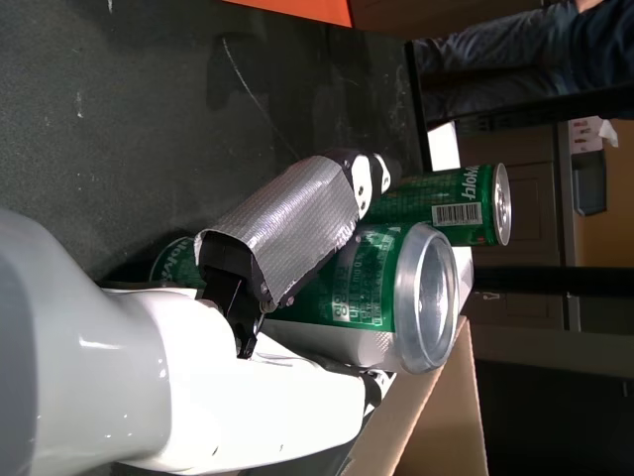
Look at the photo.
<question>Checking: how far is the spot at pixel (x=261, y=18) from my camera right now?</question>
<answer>In camera coordinates, the spot at pixel (x=261, y=18) has a depth of 0.26 meters.</answer>
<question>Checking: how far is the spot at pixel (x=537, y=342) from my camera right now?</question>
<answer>In camera coordinates, the spot at pixel (x=537, y=342) has a depth of 2.11 meters.</answer>
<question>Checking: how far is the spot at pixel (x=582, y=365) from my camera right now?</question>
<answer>In camera coordinates, the spot at pixel (x=582, y=365) has a depth of 2.04 meters.</answer>
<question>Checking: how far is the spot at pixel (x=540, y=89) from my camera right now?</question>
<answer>In camera coordinates, the spot at pixel (x=540, y=89) has a depth of 1.39 meters.</answer>
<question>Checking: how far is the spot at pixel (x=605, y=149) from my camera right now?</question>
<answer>In camera coordinates, the spot at pixel (x=605, y=149) has a depth of 2.01 meters.</answer>
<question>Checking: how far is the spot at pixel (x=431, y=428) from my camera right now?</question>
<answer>In camera coordinates, the spot at pixel (x=431, y=428) has a depth of 0.36 meters.</answer>
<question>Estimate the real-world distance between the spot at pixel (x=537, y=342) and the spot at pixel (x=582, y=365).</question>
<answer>The 3D distance between the spot at pixel (x=537, y=342) and the spot at pixel (x=582, y=365) comes to 0.24 meters.</answer>
